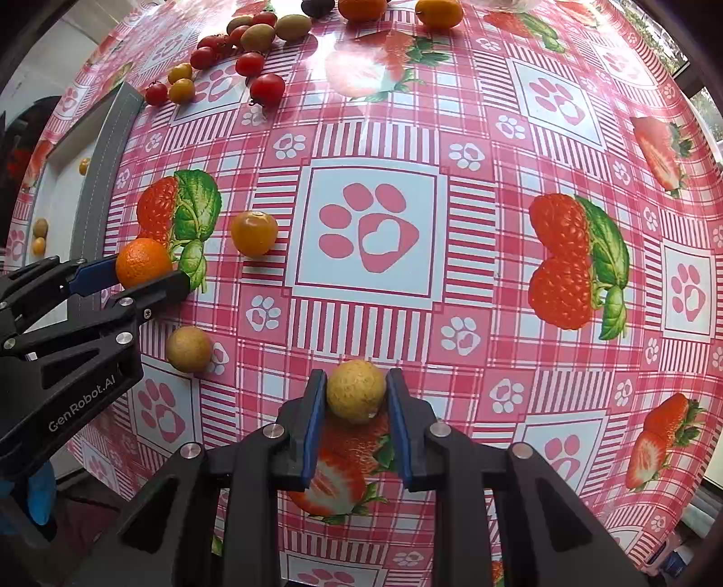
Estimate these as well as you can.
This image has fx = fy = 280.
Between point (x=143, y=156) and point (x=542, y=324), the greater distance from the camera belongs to point (x=143, y=156).
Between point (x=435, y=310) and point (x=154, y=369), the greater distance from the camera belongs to point (x=154, y=369).
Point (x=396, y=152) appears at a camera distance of 0.128 m.
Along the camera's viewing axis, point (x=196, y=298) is 0.143 m out.
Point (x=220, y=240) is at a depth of 0.141 m.
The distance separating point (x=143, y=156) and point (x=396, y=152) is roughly 0.201 m.
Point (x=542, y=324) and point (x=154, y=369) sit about 0.235 m from each other.
